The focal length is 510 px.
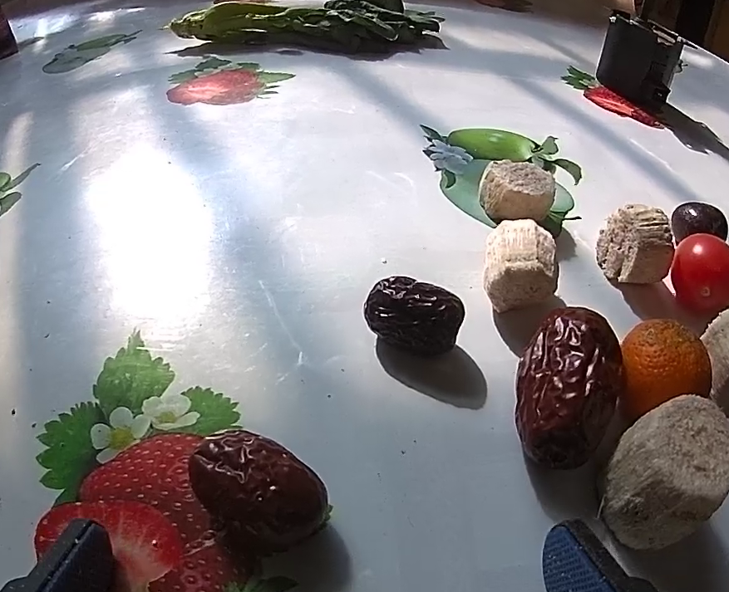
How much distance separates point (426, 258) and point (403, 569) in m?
0.101

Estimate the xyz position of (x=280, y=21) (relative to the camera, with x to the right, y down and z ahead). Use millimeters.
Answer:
(-54, -195, 319)

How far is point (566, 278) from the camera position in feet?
0.557

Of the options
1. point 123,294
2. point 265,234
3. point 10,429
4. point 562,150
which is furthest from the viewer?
point 562,150

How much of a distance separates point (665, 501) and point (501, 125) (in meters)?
0.208

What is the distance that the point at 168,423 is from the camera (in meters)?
0.122

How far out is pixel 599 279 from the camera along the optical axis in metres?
0.171

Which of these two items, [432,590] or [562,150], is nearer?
[432,590]

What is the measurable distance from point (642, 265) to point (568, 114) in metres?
0.154

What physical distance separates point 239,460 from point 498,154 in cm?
18.6

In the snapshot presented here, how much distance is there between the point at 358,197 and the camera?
0.193m

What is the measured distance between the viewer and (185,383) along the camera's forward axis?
0.428 ft

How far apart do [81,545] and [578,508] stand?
0.380 feet

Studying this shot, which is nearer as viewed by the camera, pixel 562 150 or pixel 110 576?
pixel 110 576

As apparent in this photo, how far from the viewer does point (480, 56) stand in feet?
1.093

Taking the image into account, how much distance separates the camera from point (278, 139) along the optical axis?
0.223 metres

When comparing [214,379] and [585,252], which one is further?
[585,252]

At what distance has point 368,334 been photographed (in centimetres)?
14.6

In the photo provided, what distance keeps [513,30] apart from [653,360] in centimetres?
38.5

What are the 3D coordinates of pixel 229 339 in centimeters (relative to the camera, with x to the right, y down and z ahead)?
(-3.8, 1.2, 14.2)

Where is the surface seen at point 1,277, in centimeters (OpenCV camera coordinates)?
(-13.6, -1.2, 15.8)

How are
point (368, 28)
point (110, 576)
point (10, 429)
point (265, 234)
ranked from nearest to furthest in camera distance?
point (110, 576)
point (10, 429)
point (265, 234)
point (368, 28)

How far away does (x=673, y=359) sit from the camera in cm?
11.6
